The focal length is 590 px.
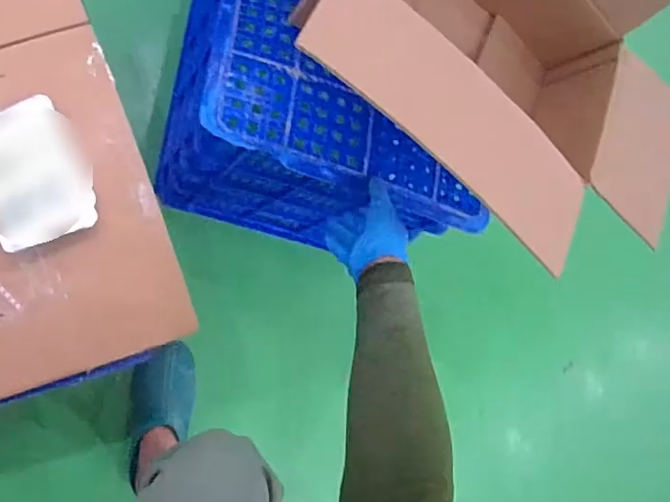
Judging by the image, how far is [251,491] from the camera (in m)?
0.46

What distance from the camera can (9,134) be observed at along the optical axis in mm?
512

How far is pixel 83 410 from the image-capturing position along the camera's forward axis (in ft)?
2.78

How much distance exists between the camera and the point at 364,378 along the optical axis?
486mm

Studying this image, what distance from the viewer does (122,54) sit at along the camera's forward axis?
1098mm

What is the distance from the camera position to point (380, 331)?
1.677ft

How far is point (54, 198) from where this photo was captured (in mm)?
514

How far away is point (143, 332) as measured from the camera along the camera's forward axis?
56.9cm
